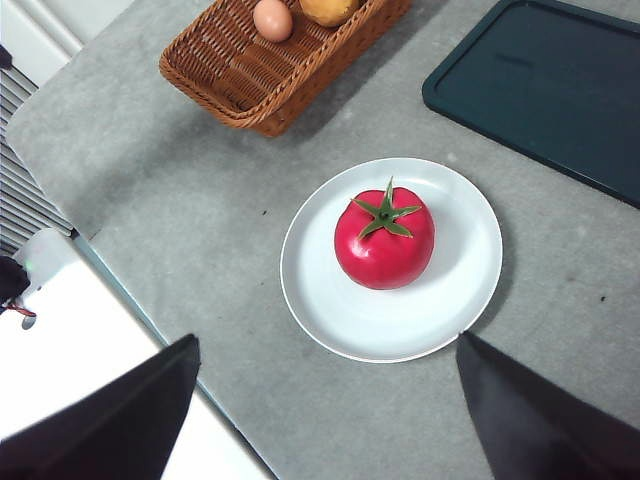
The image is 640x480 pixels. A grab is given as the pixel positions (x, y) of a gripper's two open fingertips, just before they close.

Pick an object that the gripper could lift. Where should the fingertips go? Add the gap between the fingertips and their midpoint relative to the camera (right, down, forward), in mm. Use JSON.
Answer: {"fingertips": [[333, 265], [437, 215]], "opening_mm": 90, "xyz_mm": [45, 2, 354]}

